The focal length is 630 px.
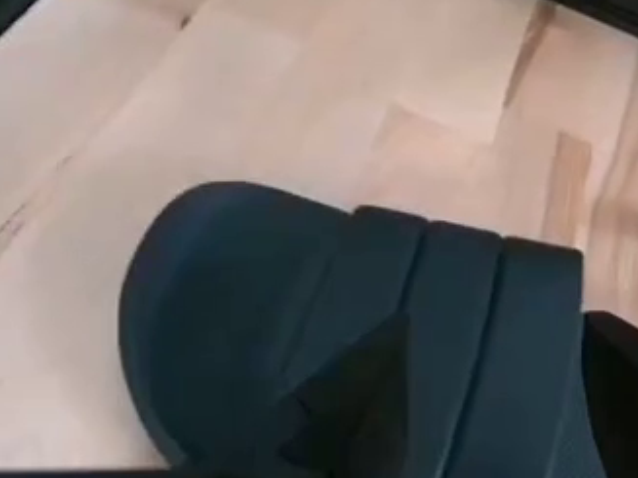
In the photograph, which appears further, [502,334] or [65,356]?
[65,356]

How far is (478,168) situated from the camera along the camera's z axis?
24.8 cm

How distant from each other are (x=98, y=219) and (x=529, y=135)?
168 millimetres

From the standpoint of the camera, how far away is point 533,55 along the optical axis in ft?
0.926

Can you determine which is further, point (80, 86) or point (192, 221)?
point (80, 86)

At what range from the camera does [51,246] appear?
0.711ft

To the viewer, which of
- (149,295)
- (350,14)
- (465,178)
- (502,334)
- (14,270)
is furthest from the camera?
(350,14)

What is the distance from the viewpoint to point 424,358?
14.9cm

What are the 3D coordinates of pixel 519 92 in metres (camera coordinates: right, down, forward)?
(0.089, -0.066, 0.270)

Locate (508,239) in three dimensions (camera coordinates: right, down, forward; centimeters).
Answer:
(5.1, 0.0, 16.6)

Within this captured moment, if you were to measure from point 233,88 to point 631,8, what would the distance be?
0.640ft

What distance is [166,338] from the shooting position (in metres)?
0.177

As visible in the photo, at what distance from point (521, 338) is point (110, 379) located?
0.121 meters

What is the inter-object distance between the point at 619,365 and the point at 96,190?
0.616ft

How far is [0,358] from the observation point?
19.9 centimetres

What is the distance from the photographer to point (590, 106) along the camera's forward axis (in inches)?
10.66

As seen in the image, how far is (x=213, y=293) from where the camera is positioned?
0.181m

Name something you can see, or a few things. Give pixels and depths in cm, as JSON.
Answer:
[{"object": "slide", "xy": [461, 330], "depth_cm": 15.0}]
